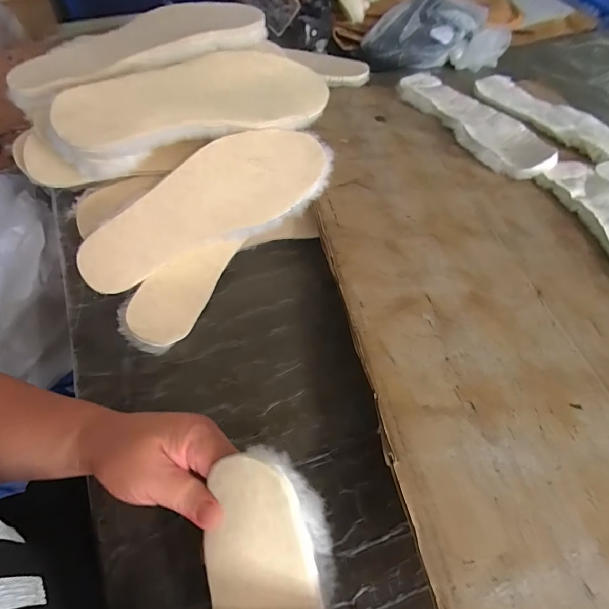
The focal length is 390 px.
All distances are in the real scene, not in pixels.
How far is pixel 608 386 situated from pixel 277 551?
0.292 metres

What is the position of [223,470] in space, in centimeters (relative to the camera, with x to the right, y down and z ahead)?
(-5.1, 10.5, 24.6)

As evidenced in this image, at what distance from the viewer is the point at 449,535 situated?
0.241m

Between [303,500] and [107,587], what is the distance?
18.5 centimetres

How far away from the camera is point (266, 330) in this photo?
1.370 ft

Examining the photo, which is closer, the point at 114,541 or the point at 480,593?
the point at 480,593

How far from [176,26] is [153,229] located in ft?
0.870

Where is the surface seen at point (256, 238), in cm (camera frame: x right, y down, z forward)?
(-5.6, -7.6, 44.6)

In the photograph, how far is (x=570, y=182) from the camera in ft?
1.549

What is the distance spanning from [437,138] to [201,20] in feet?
1.114

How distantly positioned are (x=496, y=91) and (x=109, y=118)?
569 mm

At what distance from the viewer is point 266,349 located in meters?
0.405

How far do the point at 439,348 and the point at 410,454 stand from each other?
0.323 feet

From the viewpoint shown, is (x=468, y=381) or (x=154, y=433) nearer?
(x=154, y=433)

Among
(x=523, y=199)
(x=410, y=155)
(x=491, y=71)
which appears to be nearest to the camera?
(x=523, y=199)

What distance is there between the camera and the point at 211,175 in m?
0.398

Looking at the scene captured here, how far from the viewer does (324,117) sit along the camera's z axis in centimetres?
55.9

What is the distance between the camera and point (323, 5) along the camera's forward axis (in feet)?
2.108

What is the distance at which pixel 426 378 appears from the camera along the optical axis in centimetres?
31.3

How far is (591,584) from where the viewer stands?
0.230 m

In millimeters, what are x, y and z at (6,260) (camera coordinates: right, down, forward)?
(-364, -54, 476)

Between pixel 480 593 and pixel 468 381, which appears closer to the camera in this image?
pixel 480 593

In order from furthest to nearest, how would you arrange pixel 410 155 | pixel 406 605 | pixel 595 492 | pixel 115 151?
pixel 410 155, pixel 115 151, pixel 406 605, pixel 595 492
